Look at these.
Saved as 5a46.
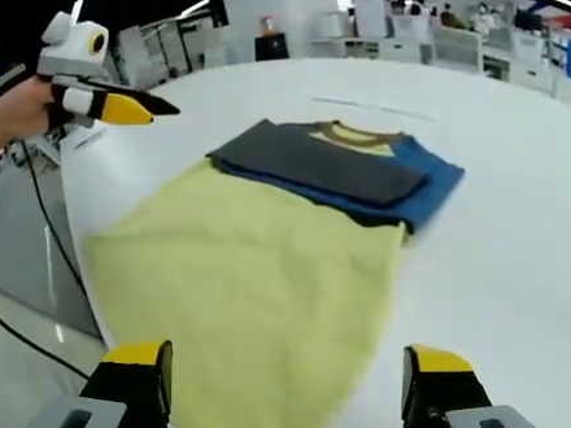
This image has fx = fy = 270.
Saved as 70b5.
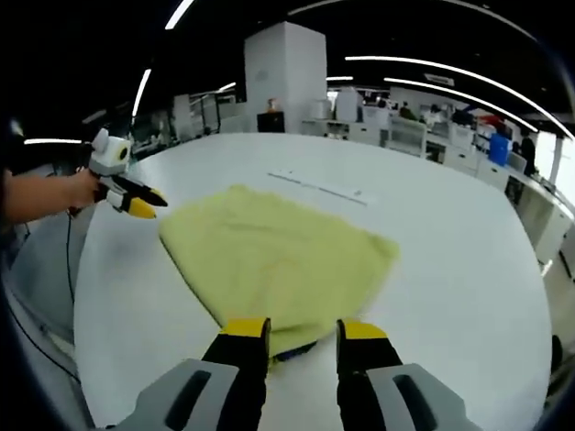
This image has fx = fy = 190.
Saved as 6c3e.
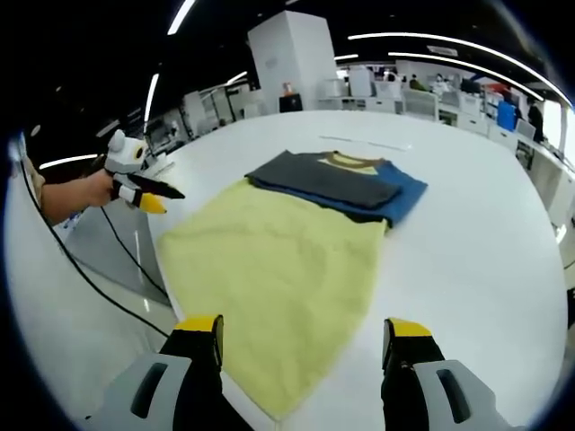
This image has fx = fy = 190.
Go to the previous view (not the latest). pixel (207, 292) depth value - 193 mm
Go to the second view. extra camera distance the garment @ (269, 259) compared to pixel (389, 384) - 199 mm
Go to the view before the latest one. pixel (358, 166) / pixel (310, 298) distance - 482 mm
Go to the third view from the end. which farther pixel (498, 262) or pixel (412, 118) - Pixel (412, 118)
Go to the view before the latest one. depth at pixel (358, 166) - 554 mm
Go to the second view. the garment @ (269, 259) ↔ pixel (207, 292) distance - 86 mm
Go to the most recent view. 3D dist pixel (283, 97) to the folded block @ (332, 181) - 2794 mm
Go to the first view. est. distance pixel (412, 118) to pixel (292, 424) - 485 mm
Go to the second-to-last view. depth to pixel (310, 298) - 178 mm
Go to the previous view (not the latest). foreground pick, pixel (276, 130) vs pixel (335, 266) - Pixel (335, 266)
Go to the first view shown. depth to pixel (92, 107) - 194 mm
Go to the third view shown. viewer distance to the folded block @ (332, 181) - 322 mm
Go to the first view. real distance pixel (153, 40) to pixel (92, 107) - 6089 mm
